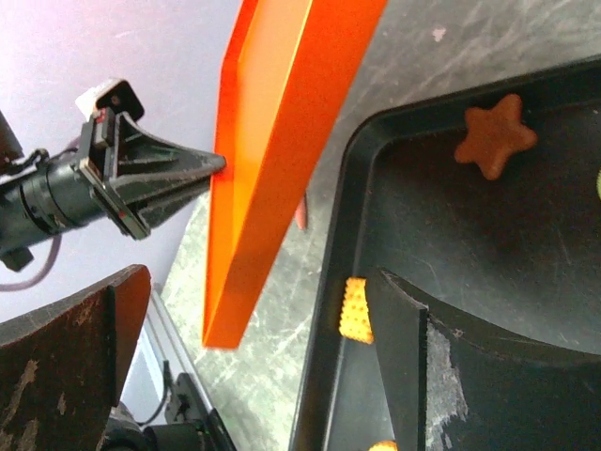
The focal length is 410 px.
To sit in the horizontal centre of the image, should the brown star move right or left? left
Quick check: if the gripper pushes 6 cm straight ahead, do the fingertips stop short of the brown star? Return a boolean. True
